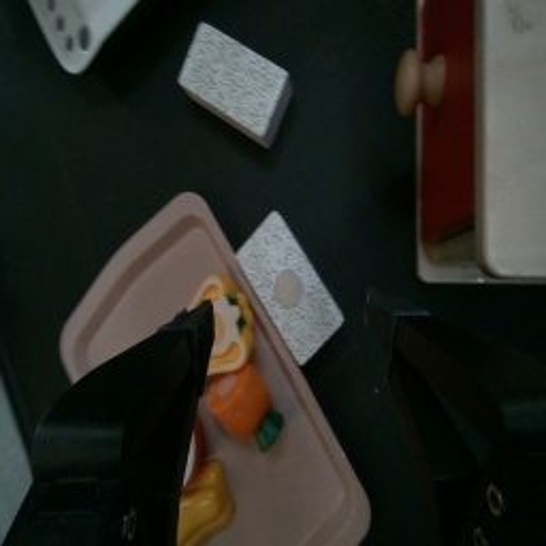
range offset the spot at pixel (67, 116) behind the spot at pixel (303, 233) ... 2.1 inches
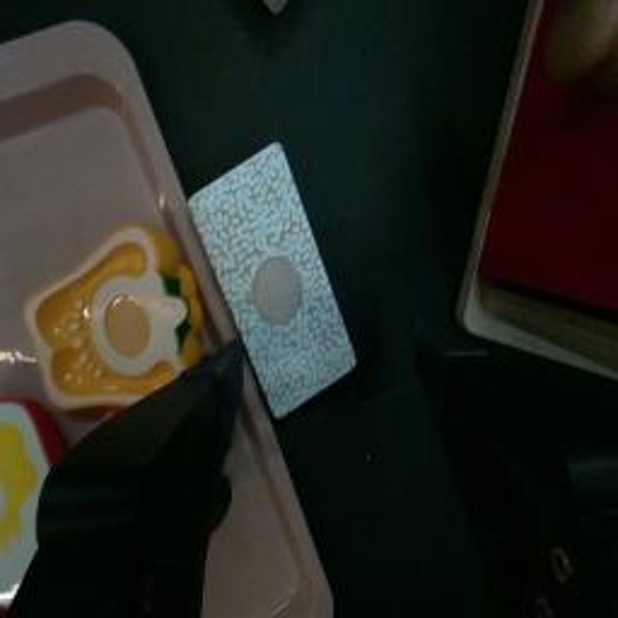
range offset the spot at pixel (442, 498) behind the spot at pixel (252, 66) ... 1.3 inches
